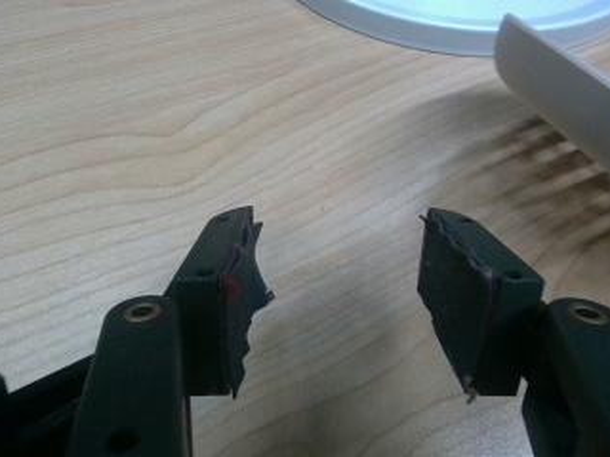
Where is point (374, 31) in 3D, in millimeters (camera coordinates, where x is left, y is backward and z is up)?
(-32, -193, 92)

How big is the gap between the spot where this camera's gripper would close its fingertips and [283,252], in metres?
0.024

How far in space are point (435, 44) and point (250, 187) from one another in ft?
0.369

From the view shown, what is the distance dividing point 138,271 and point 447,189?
108mm

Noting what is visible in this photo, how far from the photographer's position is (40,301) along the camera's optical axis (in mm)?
122

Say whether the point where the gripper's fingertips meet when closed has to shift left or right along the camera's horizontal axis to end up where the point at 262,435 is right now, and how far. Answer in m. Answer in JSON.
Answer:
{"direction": "left", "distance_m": 0.019}

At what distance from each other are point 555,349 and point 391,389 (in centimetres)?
5.4

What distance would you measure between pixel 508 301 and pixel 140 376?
60 mm

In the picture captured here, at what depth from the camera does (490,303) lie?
0.238 ft

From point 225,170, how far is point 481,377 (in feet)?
0.352

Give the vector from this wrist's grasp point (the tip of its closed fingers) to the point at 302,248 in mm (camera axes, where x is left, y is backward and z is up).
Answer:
(10, -20, 1)

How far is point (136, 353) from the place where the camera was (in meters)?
0.060

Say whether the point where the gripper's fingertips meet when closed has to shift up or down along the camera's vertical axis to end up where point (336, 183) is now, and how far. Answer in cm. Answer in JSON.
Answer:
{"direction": "up", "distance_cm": 2.4}

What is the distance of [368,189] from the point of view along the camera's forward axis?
14.7 cm

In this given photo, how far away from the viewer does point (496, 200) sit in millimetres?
145

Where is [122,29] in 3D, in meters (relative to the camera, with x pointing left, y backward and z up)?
(0.087, -0.195, 0.095)

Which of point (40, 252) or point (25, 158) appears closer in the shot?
point (40, 252)

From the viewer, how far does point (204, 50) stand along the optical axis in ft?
0.615

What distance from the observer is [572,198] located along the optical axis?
0.147m

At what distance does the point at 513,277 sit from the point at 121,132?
5.73 inches

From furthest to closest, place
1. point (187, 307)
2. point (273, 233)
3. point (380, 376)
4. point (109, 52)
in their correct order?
1. point (109, 52)
2. point (273, 233)
3. point (380, 376)
4. point (187, 307)

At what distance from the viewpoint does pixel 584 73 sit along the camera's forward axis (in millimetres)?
97

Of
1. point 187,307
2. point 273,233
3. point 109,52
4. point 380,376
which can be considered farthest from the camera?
point 109,52

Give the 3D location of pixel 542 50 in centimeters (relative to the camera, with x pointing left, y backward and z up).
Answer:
(-5.8, -10.2, 4.4)

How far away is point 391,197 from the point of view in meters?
0.145

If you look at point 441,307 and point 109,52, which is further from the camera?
point 109,52

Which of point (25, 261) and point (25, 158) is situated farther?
point (25, 158)
